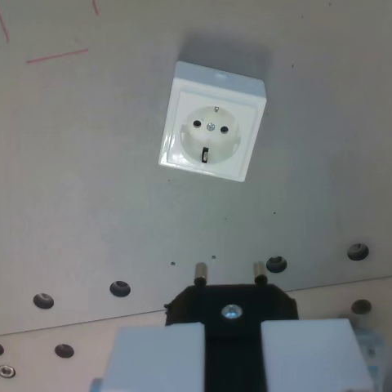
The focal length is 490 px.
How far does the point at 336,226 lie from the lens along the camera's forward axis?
40.9 cm

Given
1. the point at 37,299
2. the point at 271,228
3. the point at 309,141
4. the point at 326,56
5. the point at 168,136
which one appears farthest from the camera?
the point at 37,299

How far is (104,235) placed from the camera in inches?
16.61

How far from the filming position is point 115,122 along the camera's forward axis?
375 millimetres

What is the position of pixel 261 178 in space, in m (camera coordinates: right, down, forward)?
(0.052, -0.014, 0.391)

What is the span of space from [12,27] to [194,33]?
0.409ft

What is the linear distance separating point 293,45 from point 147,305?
0.260 meters

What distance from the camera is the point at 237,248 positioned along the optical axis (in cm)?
42.3

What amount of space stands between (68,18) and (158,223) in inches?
6.65

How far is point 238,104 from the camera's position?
311 mm

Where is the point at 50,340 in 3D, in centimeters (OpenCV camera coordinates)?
(-13.8, 13.8, 47.9)

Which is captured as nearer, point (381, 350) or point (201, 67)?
point (201, 67)

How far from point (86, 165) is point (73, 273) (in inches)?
4.18

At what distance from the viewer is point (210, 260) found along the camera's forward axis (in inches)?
16.90

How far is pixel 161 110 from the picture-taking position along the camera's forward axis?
1.212ft

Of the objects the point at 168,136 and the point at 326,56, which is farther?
the point at 326,56

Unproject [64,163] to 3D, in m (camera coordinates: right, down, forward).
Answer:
(-0.103, -0.025, 0.393)

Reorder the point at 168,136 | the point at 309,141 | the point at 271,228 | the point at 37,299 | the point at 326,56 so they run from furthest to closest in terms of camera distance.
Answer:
the point at 37,299, the point at 271,228, the point at 309,141, the point at 326,56, the point at 168,136

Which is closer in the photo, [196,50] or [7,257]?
[196,50]

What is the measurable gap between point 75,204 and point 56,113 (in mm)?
77

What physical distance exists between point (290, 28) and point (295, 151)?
0.299 feet

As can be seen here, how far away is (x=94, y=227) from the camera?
41.9cm

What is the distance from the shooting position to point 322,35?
34.0 centimetres
